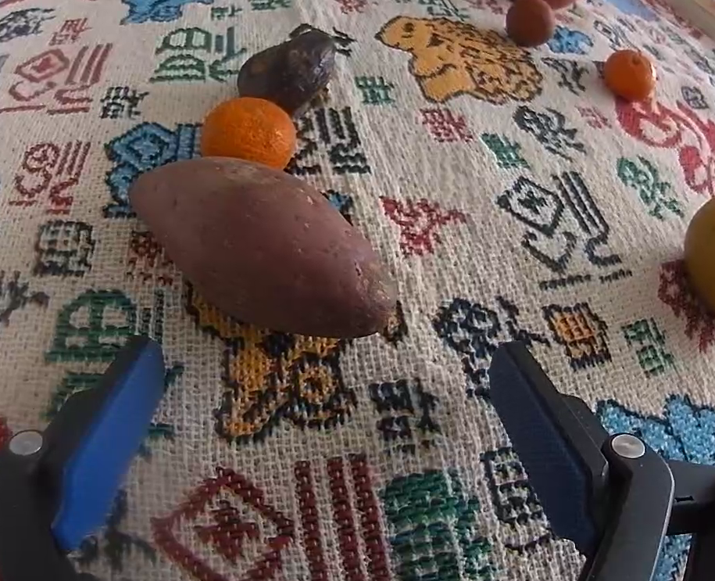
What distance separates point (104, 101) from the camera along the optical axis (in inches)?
6.87

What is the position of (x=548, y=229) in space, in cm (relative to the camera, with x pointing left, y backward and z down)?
(-7.1, -16.9, -2.1)

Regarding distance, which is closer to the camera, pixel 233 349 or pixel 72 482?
pixel 72 482

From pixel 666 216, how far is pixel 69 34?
320mm

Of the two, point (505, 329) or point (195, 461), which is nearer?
point (195, 461)

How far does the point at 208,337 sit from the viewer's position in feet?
0.42

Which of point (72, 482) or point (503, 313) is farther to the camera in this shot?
point (503, 313)

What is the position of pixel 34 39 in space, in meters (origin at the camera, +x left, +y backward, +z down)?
(0.180, -0.196, -0.133)

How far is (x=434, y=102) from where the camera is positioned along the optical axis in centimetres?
20.3

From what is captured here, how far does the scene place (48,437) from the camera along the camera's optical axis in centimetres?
7.1

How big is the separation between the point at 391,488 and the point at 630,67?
0.26m

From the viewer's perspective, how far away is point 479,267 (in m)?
0.15

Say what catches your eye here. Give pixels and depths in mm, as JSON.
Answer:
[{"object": "tangerine", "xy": [248, 133], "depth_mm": 143}, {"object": "sweet potato", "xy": [264, 246], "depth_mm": 110}]

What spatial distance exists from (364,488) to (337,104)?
150 millimetres

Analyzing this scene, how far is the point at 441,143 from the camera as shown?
0.620 feet

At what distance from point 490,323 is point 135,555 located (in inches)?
4.59

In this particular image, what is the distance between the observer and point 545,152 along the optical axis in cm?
19.7

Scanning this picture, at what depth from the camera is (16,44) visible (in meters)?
0.19
